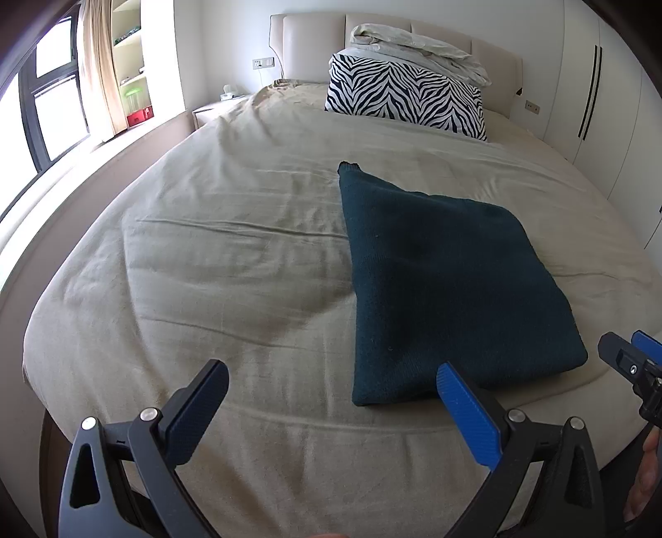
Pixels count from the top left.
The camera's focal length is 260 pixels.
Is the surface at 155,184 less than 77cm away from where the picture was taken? yes
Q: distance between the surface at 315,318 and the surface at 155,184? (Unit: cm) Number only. 41.4
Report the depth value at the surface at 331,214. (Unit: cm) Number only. 29.6
